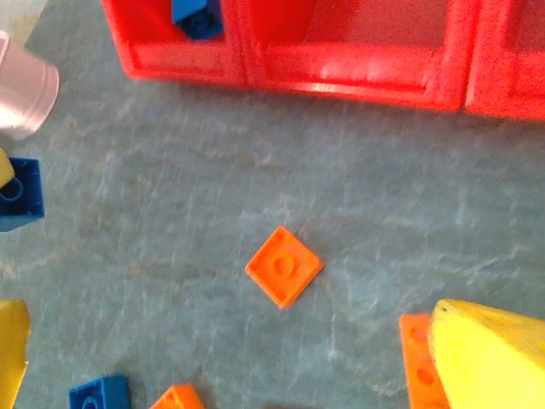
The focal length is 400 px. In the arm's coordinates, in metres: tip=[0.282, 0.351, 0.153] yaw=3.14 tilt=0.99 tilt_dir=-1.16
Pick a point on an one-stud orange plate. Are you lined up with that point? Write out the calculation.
One-stud orange plate: pixel (284, 265)
Spot straight below the gripper: (370, 332)
Gap right in the image ~ -0.040 m
Gap up in the image ~ 0.036 m
Image right, in the arm's axes = (cos(yaw), sin(yaw)) = (cos(3.14), sin(3.14)) = (-1.000, 0.002)
Image up, in the arm's axes = (-sin(yaw), cos(yaw)) = (-0.002, -1.000)
Move = gap right * image right + gap up * image up = -0.040 * (-1.000, 0.002) + 0.036 * (-0.002, -1.000) = (0.040, -0.036) m
New position = tip + move = (0.282, 0.351) + (0.040, -0.036) = (0.322, 0.315) m
Length of the move = sqrt(0.040**2 + (-0.036)**2) = 0.054 m
Lined up (within 0.02 m)? 0.054 >= 0.02, so no
